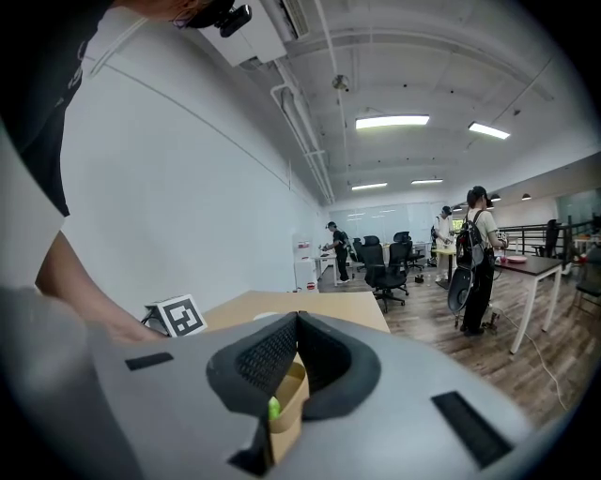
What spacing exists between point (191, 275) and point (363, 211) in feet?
16.449

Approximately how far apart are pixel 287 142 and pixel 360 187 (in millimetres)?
2897

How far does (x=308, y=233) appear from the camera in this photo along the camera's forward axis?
3.088 m

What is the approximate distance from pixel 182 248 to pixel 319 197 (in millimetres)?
4446

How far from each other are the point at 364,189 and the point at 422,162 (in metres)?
2.235

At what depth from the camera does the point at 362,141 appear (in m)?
2.921

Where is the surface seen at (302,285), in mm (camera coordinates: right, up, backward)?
(28, -682, -2129)

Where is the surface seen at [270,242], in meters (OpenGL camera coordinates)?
(-0.340, -0.012, -1.584)

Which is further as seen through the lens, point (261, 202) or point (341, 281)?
point (341, 281)

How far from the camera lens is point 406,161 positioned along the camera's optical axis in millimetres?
3657

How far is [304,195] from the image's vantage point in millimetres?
3057

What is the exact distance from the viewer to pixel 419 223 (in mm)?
4223

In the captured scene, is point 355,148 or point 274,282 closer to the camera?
point 274,282

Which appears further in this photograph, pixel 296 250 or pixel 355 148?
pixel 355 148

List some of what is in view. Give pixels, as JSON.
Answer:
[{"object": "tray wall", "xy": [286, 393]}, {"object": "green stem", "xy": [275, 407]}]

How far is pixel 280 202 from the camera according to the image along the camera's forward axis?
187.7 cm

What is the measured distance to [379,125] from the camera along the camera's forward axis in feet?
5.034

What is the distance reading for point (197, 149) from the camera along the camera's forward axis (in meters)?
0.715
